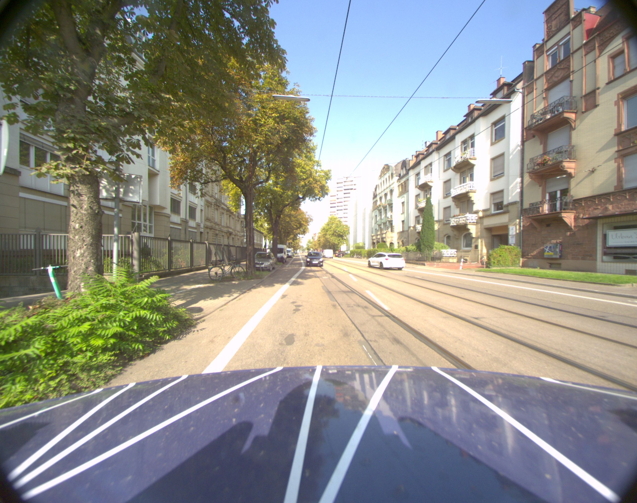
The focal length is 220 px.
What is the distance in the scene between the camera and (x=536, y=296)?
8.33 m

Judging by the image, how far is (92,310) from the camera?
3.17 meters

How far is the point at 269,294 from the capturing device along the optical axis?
8.72 meters

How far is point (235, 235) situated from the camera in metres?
44.7

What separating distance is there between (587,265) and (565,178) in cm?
644

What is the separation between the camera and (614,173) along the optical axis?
44.7ft

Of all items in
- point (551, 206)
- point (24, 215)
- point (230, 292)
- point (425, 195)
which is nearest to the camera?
point (230, 292)

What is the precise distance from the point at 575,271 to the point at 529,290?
10050 mm

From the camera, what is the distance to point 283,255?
27.9 m

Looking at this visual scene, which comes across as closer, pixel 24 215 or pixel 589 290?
pixel 589 290

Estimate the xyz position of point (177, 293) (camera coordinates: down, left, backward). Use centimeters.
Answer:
(148, 532, -833)

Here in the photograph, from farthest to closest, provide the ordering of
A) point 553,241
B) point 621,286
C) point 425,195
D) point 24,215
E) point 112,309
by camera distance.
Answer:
point 425,195 → point 553,241 → point 24,215 → point 621,286 → point 112,309

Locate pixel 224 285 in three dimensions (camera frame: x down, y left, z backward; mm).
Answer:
(1481, 4476, -10497)

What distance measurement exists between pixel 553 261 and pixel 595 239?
9.23 ft

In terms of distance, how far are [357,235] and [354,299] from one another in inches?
2875

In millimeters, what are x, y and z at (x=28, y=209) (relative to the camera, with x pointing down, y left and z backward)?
(-2145, 13924, -10703)

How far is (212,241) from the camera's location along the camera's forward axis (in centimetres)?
3280

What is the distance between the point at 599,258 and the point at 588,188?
468cm

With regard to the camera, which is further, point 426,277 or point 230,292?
point 426,277

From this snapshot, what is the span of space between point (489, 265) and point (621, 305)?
12.4m

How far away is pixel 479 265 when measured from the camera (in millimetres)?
22996

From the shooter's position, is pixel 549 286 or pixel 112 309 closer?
pixel 112 309

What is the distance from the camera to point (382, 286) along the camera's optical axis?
10.2 metres
